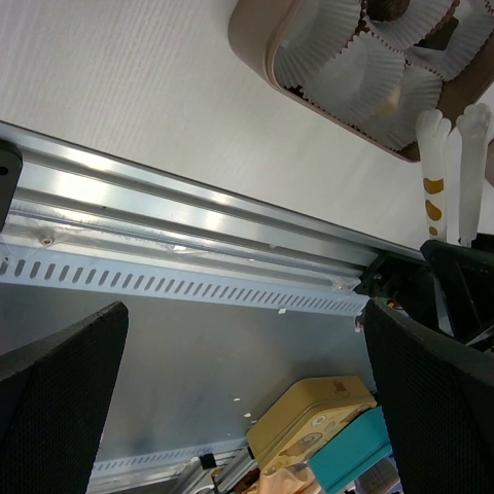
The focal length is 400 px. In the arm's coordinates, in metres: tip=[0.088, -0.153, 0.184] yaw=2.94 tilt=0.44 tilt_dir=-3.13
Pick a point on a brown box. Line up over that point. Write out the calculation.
Brown box: pixel (258, 26)
Where the gripper would land: (132, 106)
Gap right in the picture: about 0.074 m
Gap up in the picture: about 0.048 m
Picture right, in the arm's axes = (cos(yaw), sin(yaw)) = (cos(2.94), sin(2.94)) = (-0.980, 0.200)
Picture up, in the arm's axes = (-sin(yaw), cos(yaw)) = (-0.200, -0.980)
Move = gap right * picture right + gap up * picture up = 0.074 * (-0.980, 0.200) + 0.048 * (-0.200, -0.980) = (-0.082, -0.032) m
Target = tip + move = (0.088, -0.153) + (-0.082, -0.032) = (0.006, -0.185) m
Distance to move = sqrt((-0.082)^2 + (-0.032)^2) = 0.088 m
Lined up already (within 0.02 m)? 0.088 >= 0.02, so no
